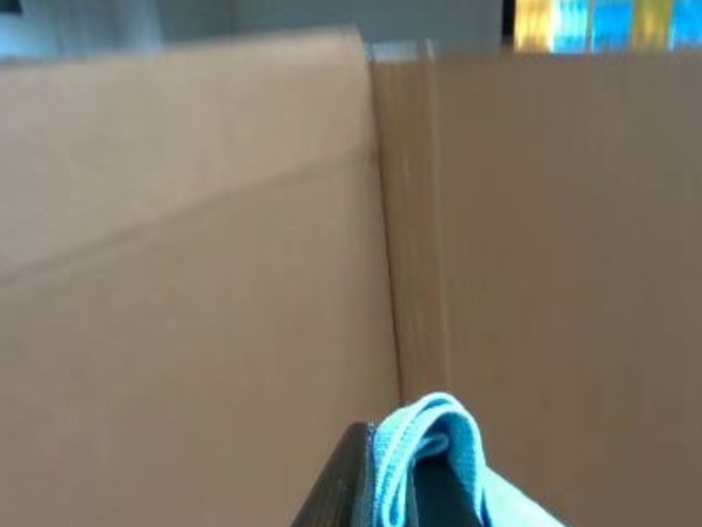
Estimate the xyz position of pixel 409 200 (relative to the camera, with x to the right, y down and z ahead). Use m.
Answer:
(0.074, -0.078, 0.671)

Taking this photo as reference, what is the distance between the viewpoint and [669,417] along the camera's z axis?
53.6 centimetres

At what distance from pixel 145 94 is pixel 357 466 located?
0.462 metres

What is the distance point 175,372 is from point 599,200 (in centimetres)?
44.5

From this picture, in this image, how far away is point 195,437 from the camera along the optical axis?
23.05 inches

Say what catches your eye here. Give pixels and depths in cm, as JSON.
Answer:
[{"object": "cardboard wall", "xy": [609, 259], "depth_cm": 51.4}]

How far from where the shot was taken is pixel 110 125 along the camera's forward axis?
0.455 meters

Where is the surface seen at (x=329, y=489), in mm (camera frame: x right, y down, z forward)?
(-3, 29, 70)

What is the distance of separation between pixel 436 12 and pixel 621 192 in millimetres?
2665

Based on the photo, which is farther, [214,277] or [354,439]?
[214,277]

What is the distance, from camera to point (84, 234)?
0.458 meters

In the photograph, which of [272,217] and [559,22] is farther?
[559,22]

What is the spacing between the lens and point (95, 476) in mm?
511

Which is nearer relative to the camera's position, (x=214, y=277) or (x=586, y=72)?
(x=586, y=72)

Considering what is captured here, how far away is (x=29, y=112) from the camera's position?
41.2 cm

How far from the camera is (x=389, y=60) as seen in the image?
61.4 cm

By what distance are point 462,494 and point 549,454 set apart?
2.236ft

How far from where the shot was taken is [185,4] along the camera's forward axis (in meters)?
3.669
